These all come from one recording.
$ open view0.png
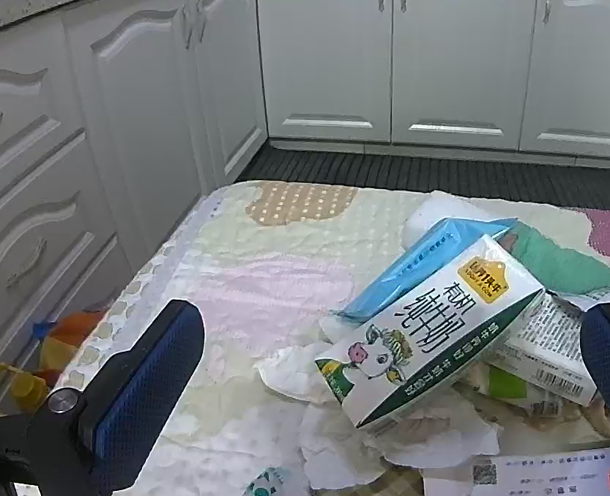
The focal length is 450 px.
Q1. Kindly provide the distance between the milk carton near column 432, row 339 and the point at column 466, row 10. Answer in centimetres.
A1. 130.3

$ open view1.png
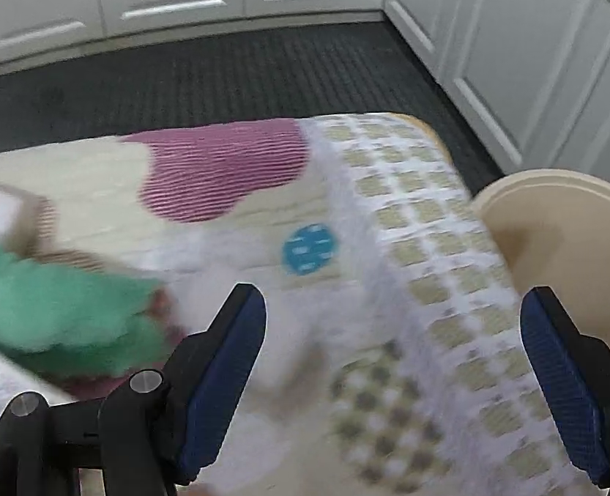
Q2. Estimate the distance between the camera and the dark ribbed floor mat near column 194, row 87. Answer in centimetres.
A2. 115.7

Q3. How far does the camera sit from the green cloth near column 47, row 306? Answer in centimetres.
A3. 17.8

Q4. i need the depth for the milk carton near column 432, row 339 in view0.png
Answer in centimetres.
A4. 21.4

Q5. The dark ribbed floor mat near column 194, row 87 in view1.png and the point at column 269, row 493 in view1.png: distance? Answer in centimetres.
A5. 115.3

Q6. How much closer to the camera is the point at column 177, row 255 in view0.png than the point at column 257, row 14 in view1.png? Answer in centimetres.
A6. 88.3

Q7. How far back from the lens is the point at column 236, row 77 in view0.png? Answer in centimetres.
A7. 130.5

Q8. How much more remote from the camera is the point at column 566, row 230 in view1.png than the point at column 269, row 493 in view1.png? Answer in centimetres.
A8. 23.7

